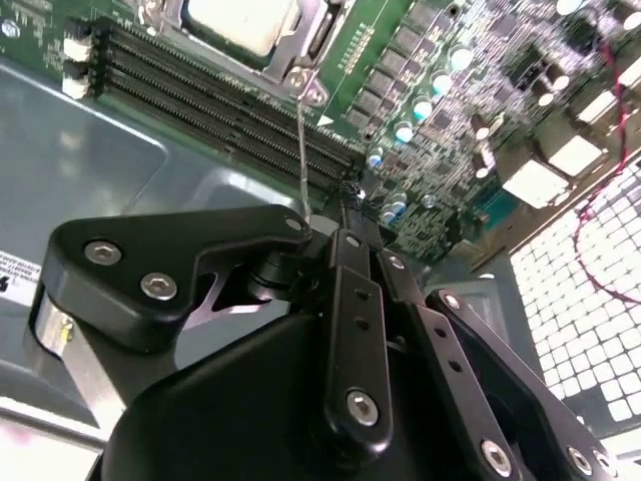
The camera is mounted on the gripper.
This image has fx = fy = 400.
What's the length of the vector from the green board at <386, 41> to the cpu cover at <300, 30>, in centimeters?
About 3.7 centimeters, straight-line.
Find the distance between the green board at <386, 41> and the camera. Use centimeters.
Around 17.2 centimeters.
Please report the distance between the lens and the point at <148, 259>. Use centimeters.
That's 7.6 centimeters.
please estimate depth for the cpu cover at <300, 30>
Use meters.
0.168 meters.
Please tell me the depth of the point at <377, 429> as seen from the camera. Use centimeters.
Estimated at 6.0 centimeters.
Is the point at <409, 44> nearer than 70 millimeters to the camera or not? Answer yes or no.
No.
